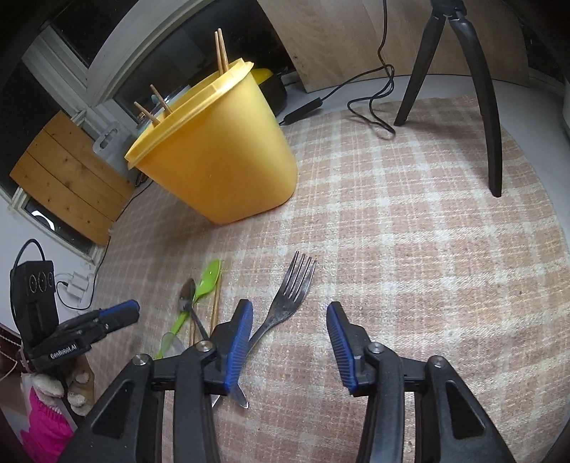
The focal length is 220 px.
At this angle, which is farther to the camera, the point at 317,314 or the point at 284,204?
the point at 284,204

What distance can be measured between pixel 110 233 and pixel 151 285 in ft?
1.41

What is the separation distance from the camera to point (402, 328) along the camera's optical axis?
0.13 meters

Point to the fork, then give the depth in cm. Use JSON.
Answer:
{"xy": [289, 299], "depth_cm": 17.6}

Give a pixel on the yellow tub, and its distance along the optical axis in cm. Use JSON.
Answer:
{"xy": [221, 157], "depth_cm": 16.4}

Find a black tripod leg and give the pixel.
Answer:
[493,118]

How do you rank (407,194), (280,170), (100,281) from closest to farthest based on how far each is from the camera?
(407,194), (280,170), (100,281)

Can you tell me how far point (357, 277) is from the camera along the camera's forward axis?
0.16 m

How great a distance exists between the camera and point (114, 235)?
0.49m

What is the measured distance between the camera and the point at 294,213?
0.22m

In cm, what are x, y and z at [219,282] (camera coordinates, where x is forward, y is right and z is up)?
(21.8, -7.0, -3.6)

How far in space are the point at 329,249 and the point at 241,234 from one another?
4.14 inches

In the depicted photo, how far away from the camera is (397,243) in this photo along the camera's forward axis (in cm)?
15.8

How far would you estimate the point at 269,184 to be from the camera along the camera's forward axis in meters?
0.20

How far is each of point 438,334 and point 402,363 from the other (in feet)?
0.25

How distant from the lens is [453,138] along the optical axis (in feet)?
0.56

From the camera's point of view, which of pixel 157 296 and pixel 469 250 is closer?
pixel 469 250

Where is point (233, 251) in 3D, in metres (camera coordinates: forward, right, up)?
(0.232, -0.057, -0.004)

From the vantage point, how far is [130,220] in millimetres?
458

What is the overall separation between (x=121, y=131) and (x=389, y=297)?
882 millimetres
